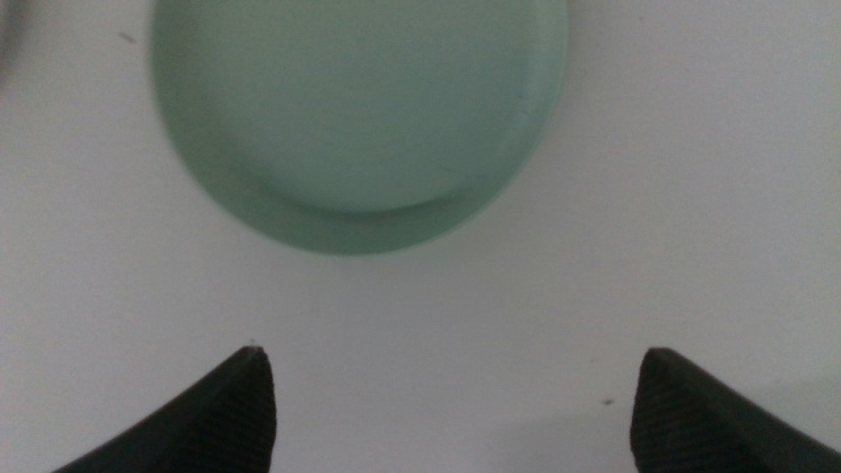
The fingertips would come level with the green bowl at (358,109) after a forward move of 17.9 cm.
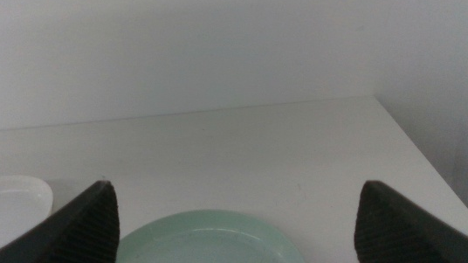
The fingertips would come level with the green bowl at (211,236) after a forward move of 21.6 cm.
